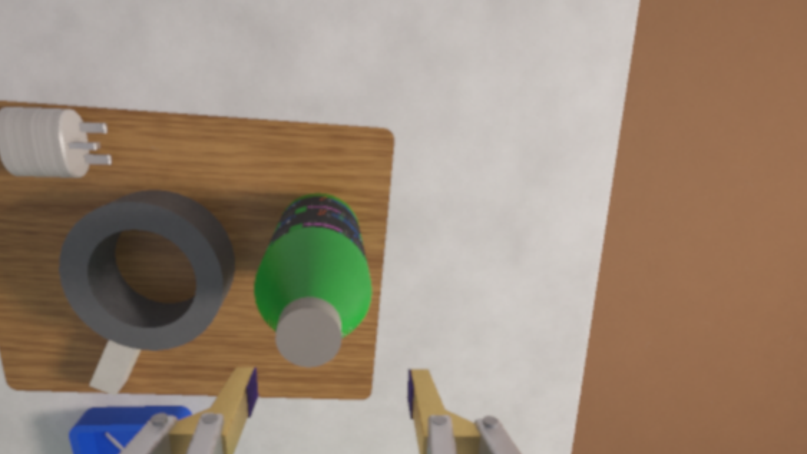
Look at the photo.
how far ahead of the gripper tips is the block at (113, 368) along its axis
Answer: 19.5 centimetres
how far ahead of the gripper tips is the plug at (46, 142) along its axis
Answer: 17.7 centimetres
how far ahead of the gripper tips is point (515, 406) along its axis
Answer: 24.1 centimetres
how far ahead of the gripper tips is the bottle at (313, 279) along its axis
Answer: 6.9 centimetres
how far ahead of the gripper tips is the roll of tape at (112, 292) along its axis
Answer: 19.2 centimetres
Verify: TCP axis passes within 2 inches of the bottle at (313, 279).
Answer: yep
